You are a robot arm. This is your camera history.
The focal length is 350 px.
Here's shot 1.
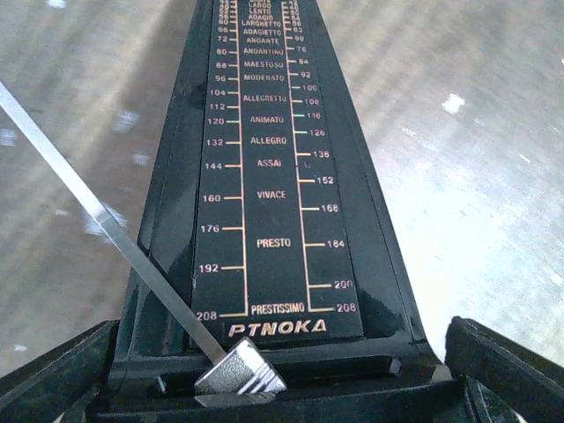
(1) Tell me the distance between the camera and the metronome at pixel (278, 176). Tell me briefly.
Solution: About 11 centimetres.
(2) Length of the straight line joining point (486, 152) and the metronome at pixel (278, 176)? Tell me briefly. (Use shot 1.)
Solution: Approximately 12 centimetres.
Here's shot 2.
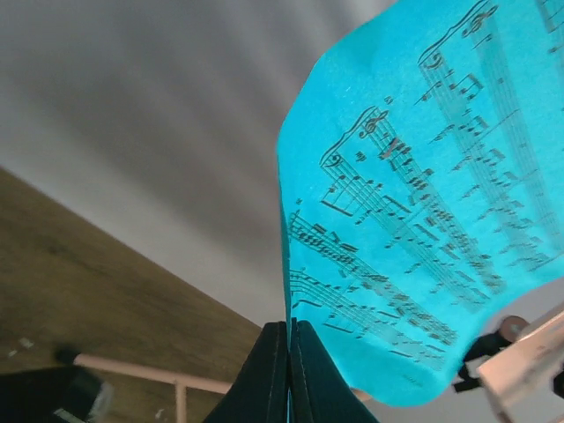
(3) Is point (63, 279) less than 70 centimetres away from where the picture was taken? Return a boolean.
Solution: true
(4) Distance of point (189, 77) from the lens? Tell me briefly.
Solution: About 48 centimetres.
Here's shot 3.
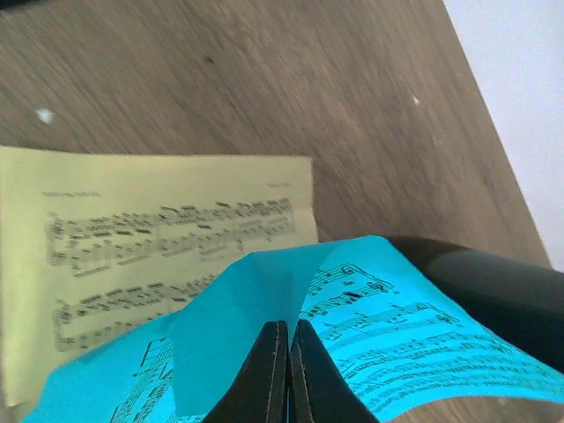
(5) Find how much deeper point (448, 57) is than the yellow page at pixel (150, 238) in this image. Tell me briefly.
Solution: Estimated 24 centimetres.
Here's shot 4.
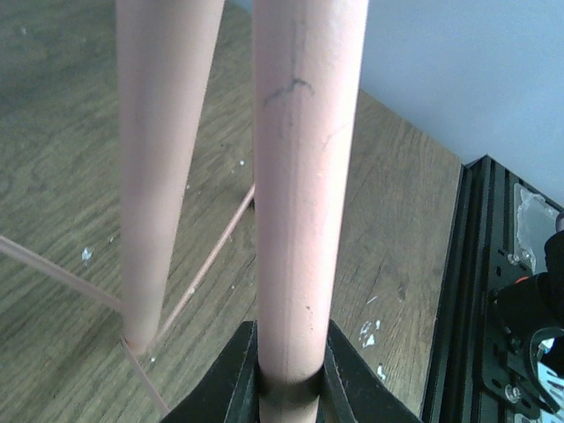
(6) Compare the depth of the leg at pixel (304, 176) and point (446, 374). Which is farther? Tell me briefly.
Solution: Point (446, 374) lies farther out.
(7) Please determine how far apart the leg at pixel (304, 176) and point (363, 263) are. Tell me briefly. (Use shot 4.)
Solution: Around 33 centimetres, point to point.
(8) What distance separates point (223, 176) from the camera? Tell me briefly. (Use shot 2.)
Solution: About 61 centimetres.
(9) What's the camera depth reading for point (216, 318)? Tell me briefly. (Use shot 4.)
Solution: Around 28 centimetres.
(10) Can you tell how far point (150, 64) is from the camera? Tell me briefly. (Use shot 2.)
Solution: Maybe 46 centimetres.
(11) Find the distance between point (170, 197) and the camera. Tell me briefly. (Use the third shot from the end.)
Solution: About 62 centimetres.
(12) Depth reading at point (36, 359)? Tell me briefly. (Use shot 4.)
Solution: Its depth is about 22 centimetres.
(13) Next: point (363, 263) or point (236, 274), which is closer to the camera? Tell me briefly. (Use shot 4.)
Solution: point (236, 274)
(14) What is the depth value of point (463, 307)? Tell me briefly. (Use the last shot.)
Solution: It's about 39 centimetres away.
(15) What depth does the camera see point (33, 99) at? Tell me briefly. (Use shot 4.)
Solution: The depth is 32 centimetres.
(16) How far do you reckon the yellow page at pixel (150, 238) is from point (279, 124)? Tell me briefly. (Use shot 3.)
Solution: 14 centimetres or so.
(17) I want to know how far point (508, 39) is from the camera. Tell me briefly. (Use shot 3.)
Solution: That's 45 centimetres.
